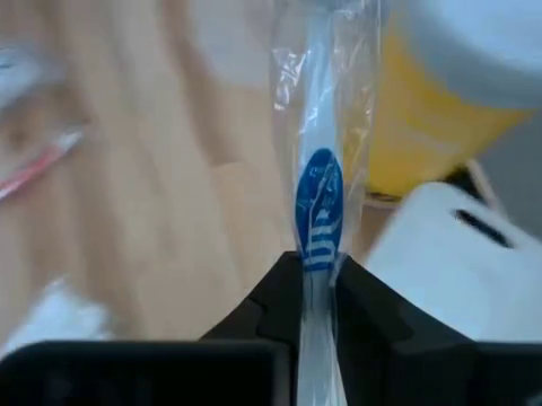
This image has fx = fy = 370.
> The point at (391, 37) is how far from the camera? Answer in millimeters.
209
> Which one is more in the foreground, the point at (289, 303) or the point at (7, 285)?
point at (289, 303)
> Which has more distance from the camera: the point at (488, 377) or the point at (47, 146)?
point at (47, 146)
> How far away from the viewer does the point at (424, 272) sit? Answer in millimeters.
314
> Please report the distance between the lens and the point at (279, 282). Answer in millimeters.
84
